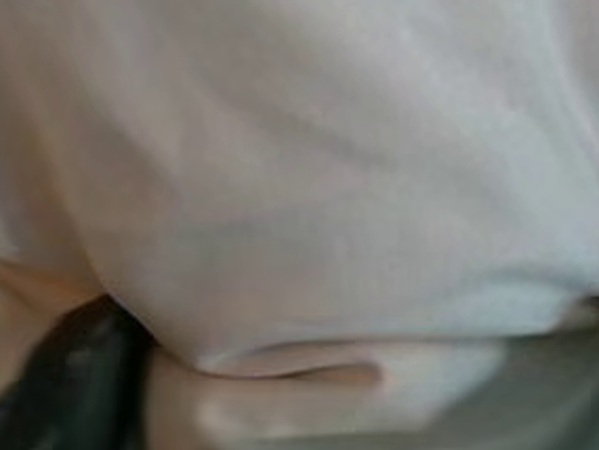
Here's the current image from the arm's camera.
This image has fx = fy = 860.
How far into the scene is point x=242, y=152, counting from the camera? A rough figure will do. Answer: 8 cm
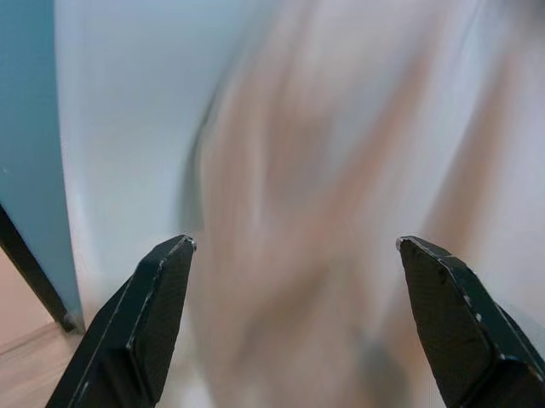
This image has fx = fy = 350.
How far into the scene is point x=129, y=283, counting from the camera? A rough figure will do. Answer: 8 cm
